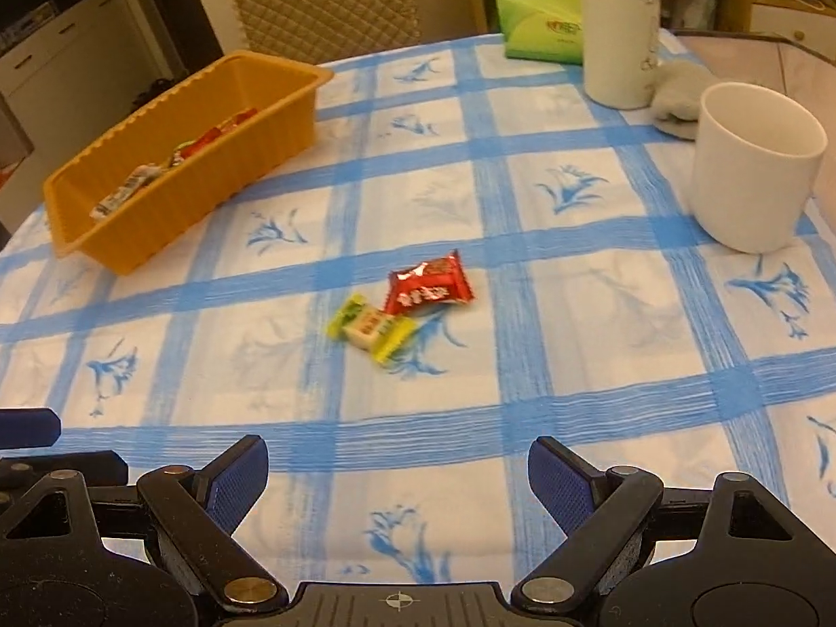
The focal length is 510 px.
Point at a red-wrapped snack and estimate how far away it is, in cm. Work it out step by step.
Pixel: (439, 279)
Endpoints: (385, 302), (465, 275)
Size in pixels = √((465 - 385)² + (302 - 275)²) = 84 px
True size ≈ 4.9 cm
Distance from the camera = focal length · true size / size in pixels = 510 · 4.9 / 84 = 29.8 cm
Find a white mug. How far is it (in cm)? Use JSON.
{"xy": [763, 184], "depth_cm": 21.9}
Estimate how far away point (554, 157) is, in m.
0.359
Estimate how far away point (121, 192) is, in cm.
44.3
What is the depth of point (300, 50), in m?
1.085
